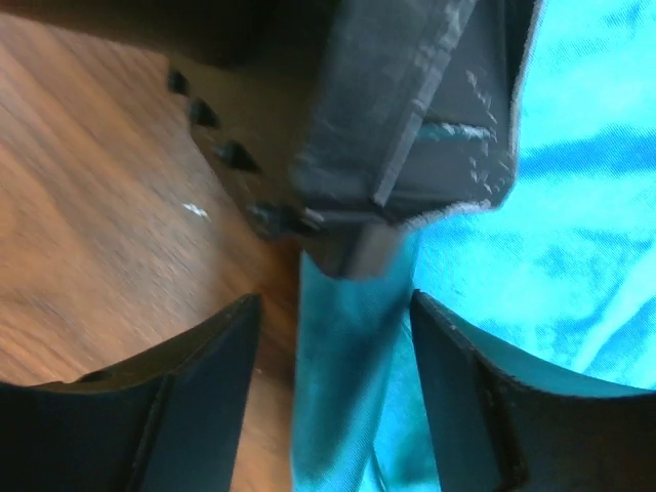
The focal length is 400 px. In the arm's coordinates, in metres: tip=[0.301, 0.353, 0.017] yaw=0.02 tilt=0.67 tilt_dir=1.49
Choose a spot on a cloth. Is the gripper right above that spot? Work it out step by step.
Cloth: at (551, 272)
Where the gripper would land: (332, 300)
Error right in the image ≈ 0.086 m
Error up in the image ≈ 0.008 m
Image right, in the arm's axes = (cos(yaw), sin(yaw)) = (cos(0.02), sin(0.02)) = (1.000, 0.020)
Image up, in the arm's axes = (-sin(yaw), cos(yaw)) = (-0.020, 1.000)
Move = error right × image right + error up × image up = 0.086 × (1.000, 0.020) + 0.008 × (-0.020, 1.000) = (0.086, 0.010) m
New position = tip + move = (0.301, 0.353) + (0.086, 0.010) = (0.387, 0.363) m
Length of the move = √(0.086² + 0.010²) = 0.087 m
Lined up (within 0.02 m)? 0.087 ≥ 0.02, so no
